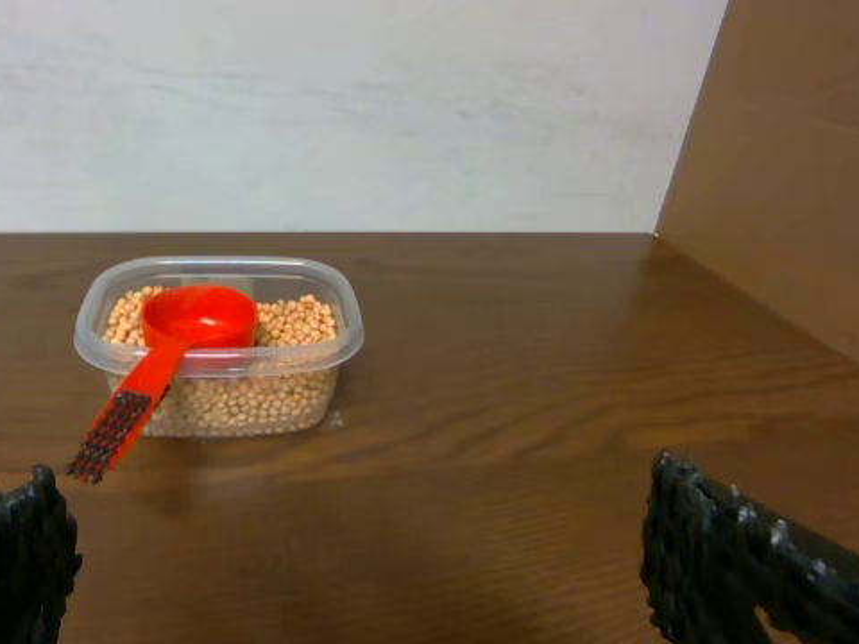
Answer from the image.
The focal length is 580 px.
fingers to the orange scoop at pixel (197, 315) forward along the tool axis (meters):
0.243
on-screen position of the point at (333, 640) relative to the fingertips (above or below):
below
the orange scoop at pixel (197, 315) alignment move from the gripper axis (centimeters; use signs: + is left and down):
8.9, 7.1
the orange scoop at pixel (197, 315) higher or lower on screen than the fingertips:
higher
